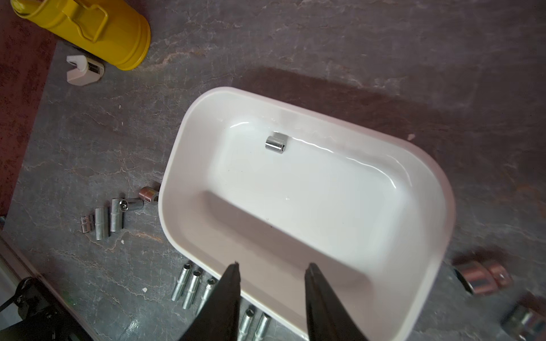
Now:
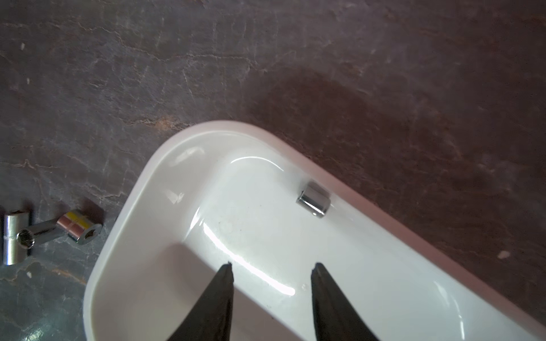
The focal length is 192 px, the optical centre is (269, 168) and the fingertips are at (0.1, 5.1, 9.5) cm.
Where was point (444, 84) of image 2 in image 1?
[339, 49]
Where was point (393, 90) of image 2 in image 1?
[311, 63]
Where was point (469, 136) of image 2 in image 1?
[362, 72]
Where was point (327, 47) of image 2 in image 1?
[271, 53]
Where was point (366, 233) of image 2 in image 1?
[313, 152]
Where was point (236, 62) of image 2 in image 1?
[225, 77]
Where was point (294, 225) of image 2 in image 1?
[267, 162]
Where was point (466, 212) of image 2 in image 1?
[376, 116]
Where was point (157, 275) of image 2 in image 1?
[195, 209]
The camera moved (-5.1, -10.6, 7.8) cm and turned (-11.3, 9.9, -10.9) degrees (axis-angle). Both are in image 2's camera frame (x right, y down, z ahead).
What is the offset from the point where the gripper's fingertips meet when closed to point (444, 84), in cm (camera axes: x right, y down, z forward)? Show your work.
Match in image 1: (339, 49)
Lens distortion: small
With the camera's turn undone = (339, 49) rotated by (11.3, -9.9, 10.9) degrees = (337, 13)
Shift in x = 337 − 444 = -107 px
Pixels from centre = 337 − 269 = 68 px
Depth = (focal length × move right − pixels from centre × move ahead) / shift = (192 × (-5.1) − 68 × 7.8) / (-107) = (-979.2 − 530.4) / (-107) = -1509.6 / (-107) = 14.1 cm
Right of the camera ≈ 13.0 cm
Down from the camera ≈ -5.8 cm
From the fingertips = (right, down, depth) − fingertips = (13.0, -5.8, 14.1) − (0.1, 5.1, 9.5) = (12.9, -10.9, 4.6) cm
If I closed now, would that point be between the fingertips? no
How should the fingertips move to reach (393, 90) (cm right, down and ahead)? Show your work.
Match in image 1: (311, 63)
Lens distortion: small
With the camera's turn undone = (311, 63) rotated by (11.3, -9.9, 10.9) degrees = (305, 20)
Shift in x = 305 − 393 = -88 px
Pixels from centre = 305 − 269 = 36 px
Depth = (focal length × move right − pixels from centre × move ahead) / shift = (192 × (-5.1) − 36 × 7.8) / (-88) = (-979.2 − 280.8) / (-88) = -1260 / (-88) = 14.3 cm
Right of the camera ≈ 9.2 cm
Down from the camera ≈ -5.4 cm
From the fingertips = (right, down, depth) − fingertips = (9.2, -5.4, 14.3) − (0.1, 5.1, 9.5) = (9.1, -10.5, 4.8) cm
If I closed now, would that point be between the fingertips? no
